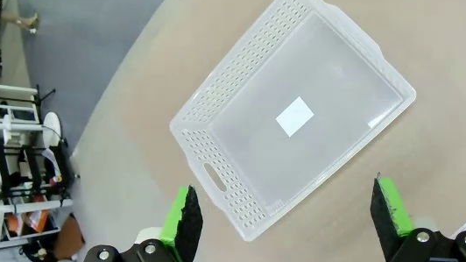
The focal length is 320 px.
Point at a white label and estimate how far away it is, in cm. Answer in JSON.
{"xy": [297, 114], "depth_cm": 46.0}
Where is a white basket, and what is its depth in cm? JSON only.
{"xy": [305, 89], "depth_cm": 45.6}
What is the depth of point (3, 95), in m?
2.396
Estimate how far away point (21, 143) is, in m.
2.115
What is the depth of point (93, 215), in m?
2.017
